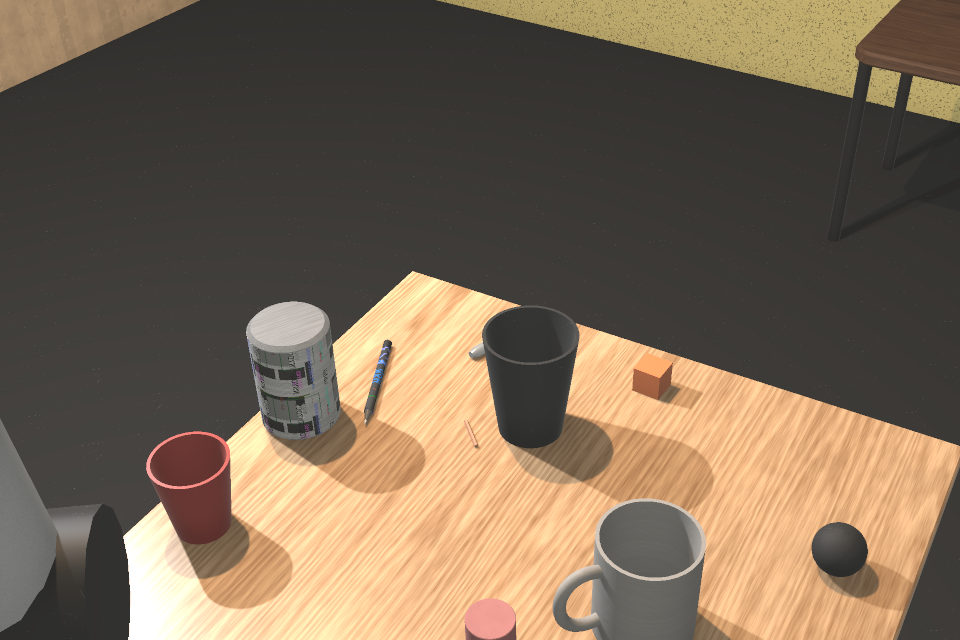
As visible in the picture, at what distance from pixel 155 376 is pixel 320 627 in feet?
4.959

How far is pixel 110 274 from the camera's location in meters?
2.609

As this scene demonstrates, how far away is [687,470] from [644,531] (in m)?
0.153

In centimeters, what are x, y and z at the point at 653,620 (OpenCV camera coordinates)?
(12.5, 21.6, 83.6)

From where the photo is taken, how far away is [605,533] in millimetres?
870

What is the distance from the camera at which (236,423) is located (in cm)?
219.7

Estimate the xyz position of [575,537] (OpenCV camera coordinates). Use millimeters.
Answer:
(80, 181, 970)

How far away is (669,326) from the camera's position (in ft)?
7.889

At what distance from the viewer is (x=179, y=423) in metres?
2.201

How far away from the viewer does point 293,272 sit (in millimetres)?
2597

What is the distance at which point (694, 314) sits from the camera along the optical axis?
7.991ft

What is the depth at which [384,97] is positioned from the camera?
3.289m

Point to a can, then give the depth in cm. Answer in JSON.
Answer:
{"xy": [294, 370], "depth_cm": 102.1}

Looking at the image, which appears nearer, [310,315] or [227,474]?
[227,474]

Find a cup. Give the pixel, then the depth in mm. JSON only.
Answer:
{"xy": [198, 502], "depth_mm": 937}

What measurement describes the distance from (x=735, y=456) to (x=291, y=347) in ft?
1.331

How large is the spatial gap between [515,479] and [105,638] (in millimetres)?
431

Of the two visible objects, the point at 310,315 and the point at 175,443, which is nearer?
the point at 175,443

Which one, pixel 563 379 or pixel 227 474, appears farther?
pixel 563 379
